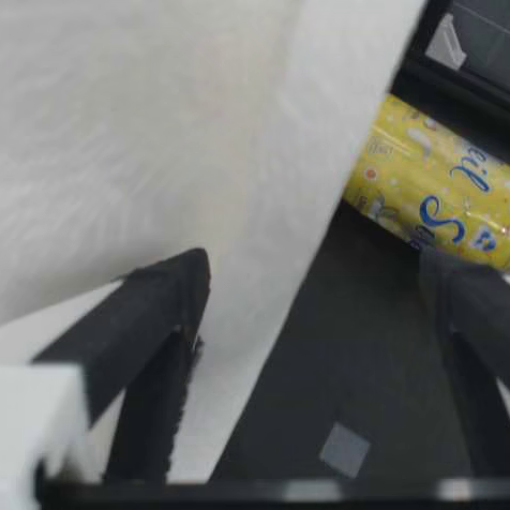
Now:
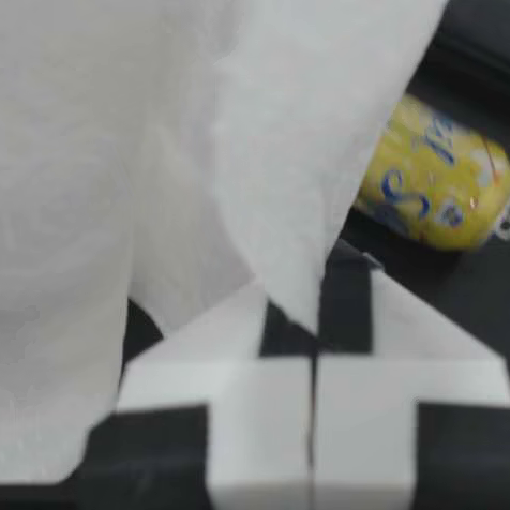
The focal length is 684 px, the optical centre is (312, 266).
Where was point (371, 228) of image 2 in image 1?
[404, 253]
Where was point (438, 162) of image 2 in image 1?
[474, 189]
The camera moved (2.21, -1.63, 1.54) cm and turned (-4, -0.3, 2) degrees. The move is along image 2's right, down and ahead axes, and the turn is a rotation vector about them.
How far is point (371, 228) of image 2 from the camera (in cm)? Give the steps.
In image 1: (404, 253)
Lens distortion: small
With the camera's turn undone = (404, 253) rotated by (4, 0.3, -2) degrees = (407, 202)
Shift in x = 407 - 371 = 36 px
Pixels from centre = 407 - 312 = 95 px
Depth = (focal length * move right - pixels from centre * move ahead) / shift = (684 * 2.21 - 95 * 1.54) / 36 = (1511.64 - 146.3) / 36 = 1365.34 / 36 = 37.9 cm
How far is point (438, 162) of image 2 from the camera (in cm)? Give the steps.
In image 1: (474, 189)
Lens distortion: small
With the camera's turn undone = (474, 189) rotated by (4, 0.3, -2) degrees = (476, 134)
Shift in x = 476 - 438 = 38 px
Pixels from centre = 476 - 312 = 164 px
Depth = (focal length * move right - pixels from centre * move ahead) / shift = (684 * 2.21 - 164 * 1.54) / 38 = (1511.64 - 252.56) / 38 = 1259.08 / 38 = 33.1 cm
